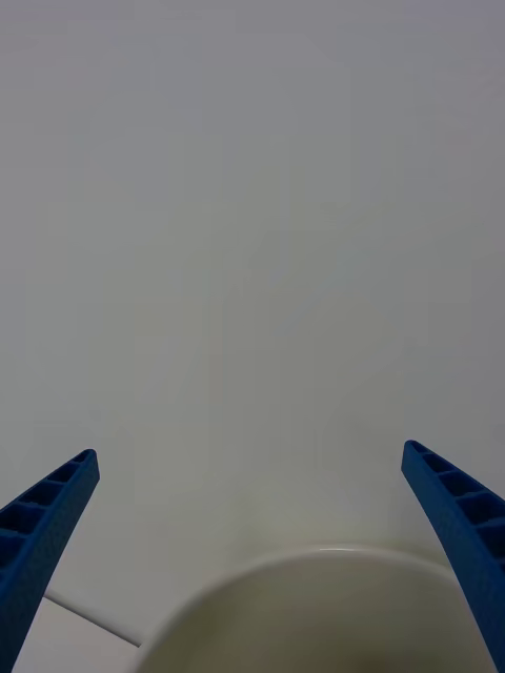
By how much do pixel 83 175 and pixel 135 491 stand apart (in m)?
0.216

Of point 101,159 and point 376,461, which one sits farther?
point 101,159

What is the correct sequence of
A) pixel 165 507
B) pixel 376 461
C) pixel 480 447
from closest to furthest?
pixel 480 447 → pixel 376 461 → pixel 165 507

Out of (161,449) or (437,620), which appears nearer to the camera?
(437,620)

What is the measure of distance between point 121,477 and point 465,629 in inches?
8.96

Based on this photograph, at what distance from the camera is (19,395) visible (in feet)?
1.073

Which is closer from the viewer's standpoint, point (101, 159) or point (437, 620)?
point (437, 620)

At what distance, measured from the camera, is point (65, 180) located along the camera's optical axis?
253mm

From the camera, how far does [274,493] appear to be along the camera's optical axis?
9.48 inches

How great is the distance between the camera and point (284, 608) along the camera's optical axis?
23.3 cm

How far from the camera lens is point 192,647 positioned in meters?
0.220

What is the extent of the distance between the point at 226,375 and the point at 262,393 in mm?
23

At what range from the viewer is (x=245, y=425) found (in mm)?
233

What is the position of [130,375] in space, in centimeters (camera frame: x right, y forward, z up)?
(-7.7, 26.3, -2.5)

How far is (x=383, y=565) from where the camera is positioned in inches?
8.59

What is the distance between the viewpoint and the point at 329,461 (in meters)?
0.215

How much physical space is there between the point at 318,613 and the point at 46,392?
23.8cm

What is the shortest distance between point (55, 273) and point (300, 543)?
232 mm

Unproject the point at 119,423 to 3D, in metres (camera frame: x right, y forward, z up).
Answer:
(-0.091, 0.285, -0.060)

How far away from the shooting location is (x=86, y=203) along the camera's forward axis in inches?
9.88

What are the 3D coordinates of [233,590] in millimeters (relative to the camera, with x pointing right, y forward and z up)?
(-10, 229, -142)

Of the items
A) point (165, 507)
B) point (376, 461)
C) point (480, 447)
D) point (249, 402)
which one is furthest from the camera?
point (165, 507)

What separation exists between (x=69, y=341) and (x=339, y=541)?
213 mm
